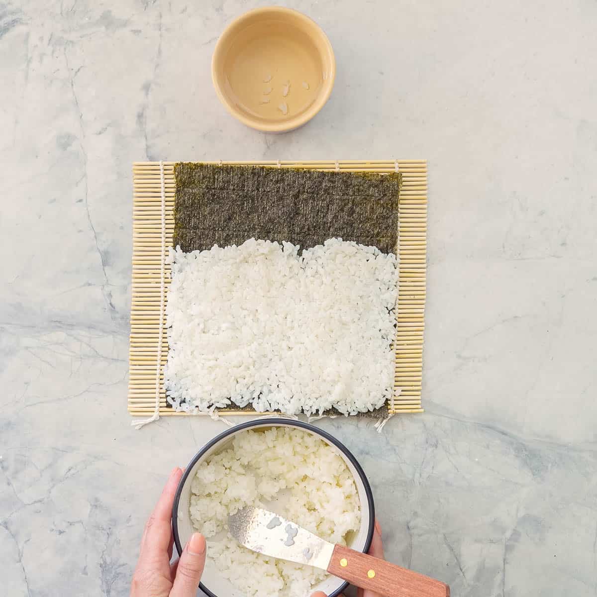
To fit around the stainless steel spatula blade at [278, 538], the fingers should spread 0.03 m.
The span of the bamboo sushi rolling mat at [159, 279] from edge to edge is 0.25 m.
The layer of white sushi rice at [282, 326] is roughly 0.19 m across.
